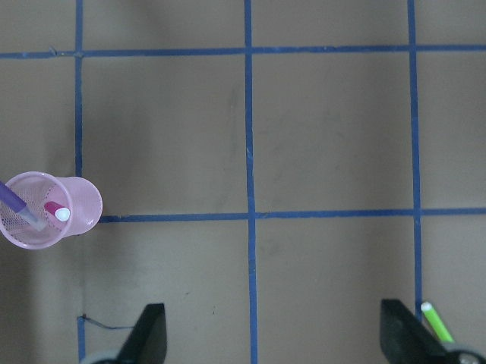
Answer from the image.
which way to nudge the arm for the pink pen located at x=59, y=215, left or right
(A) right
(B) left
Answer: B
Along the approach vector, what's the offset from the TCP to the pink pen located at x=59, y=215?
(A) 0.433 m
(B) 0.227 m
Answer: B
